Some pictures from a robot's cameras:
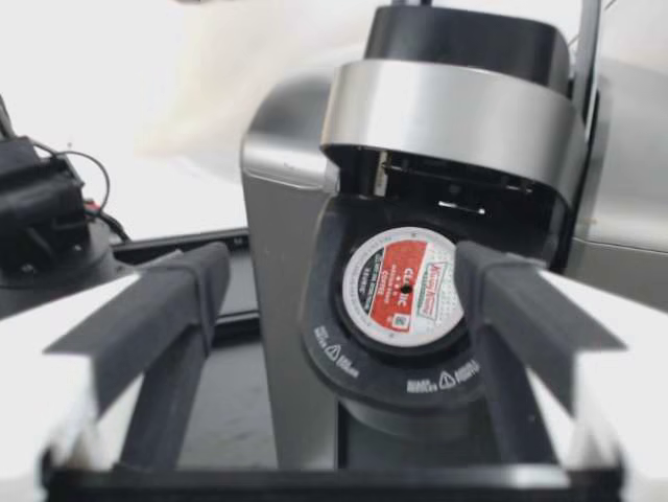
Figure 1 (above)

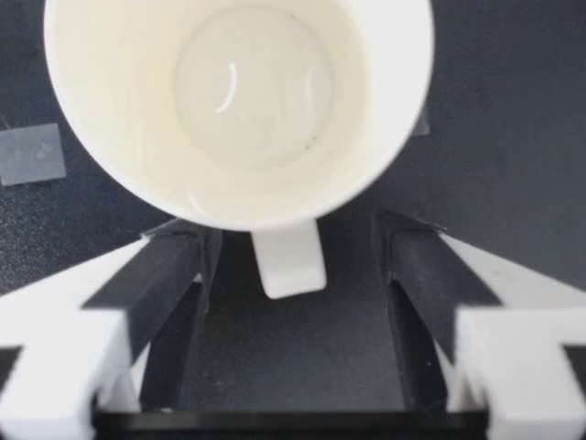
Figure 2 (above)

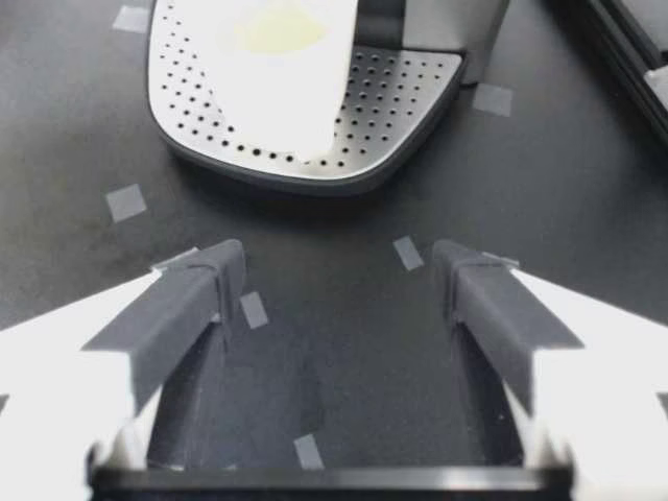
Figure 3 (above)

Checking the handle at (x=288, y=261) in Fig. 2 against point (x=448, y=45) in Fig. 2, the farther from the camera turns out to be point (x=448, y=45) in Fig. 2.
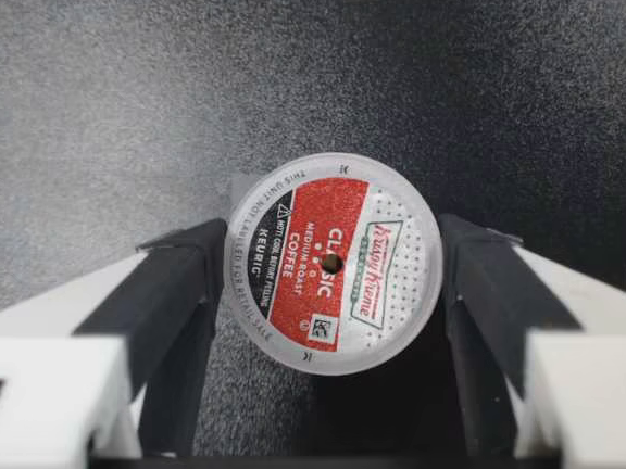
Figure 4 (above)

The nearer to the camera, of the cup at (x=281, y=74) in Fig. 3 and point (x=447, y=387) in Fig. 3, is the cup at (x=281, y=74) in Fig. 3.
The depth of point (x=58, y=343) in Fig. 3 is 3 inches.
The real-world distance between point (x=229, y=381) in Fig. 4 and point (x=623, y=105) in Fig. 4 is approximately 5 inches.
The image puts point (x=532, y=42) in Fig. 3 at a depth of 17 inches.
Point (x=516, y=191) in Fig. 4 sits 7 inches from the camera.
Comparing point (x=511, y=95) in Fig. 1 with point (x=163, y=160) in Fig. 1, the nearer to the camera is point (x=511, y=95) in Fig. 1.
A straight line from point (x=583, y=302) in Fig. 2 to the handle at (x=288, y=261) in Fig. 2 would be 3 inches long.
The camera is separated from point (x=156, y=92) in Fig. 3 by 15 inches.
